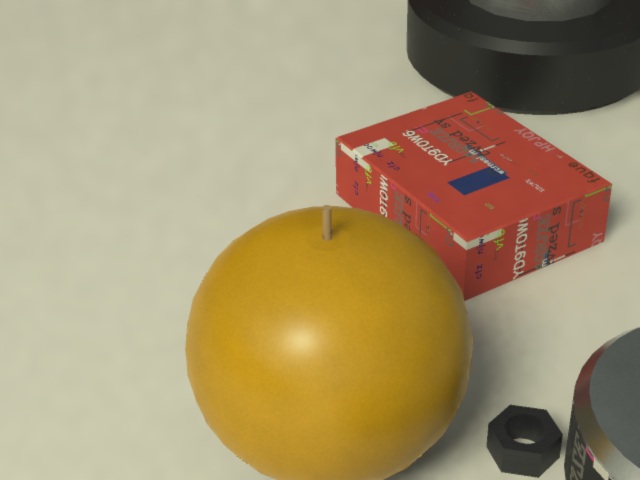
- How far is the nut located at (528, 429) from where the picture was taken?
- 15.0 inches
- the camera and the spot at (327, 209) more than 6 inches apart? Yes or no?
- Yes
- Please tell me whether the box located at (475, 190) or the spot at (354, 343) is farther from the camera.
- The box located at (475, 190)
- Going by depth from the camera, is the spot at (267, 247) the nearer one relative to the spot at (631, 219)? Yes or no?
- Yes
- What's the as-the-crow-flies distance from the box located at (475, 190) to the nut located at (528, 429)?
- 4.0 inches
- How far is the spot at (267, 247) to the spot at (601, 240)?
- 6.8 inches
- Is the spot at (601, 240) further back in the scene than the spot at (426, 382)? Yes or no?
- Yes
